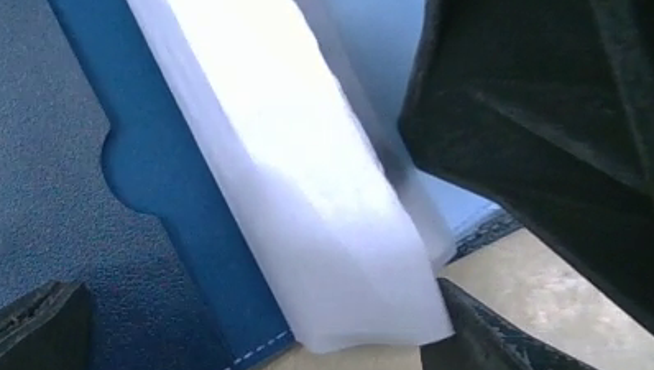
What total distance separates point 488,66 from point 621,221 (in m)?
0.03

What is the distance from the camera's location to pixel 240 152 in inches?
4.69

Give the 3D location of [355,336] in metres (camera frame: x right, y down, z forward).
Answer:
(0.005, 0.027, 0.127)

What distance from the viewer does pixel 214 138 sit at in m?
0.13

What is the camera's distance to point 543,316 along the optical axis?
0.17m

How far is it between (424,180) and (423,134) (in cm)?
2.1

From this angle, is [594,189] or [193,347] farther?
[193,347]

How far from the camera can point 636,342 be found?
0.556 feet

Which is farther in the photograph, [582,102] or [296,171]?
[296,171]

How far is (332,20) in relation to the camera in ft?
0.49

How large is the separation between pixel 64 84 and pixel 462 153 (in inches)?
3.32

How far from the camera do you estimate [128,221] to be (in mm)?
151

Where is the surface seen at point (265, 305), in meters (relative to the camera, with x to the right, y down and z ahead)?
(-0.014, 0.027, 0.157)

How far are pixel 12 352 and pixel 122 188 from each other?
0.05 m

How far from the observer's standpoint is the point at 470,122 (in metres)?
0.12

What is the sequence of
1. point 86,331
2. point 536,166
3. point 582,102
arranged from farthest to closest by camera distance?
1. point 86,331
2. point 536,166
3. point 582,102

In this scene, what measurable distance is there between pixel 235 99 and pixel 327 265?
32mm

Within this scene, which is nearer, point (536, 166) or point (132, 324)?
point (536, 166)

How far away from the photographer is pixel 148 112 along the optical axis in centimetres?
15.2

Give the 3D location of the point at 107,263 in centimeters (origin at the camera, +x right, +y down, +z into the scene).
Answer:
(-4.7, 1.7, 15.0)

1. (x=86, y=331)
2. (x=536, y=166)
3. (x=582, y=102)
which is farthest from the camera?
(x=86, y=331)

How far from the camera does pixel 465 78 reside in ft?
0.37

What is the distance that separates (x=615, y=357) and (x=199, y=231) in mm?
102
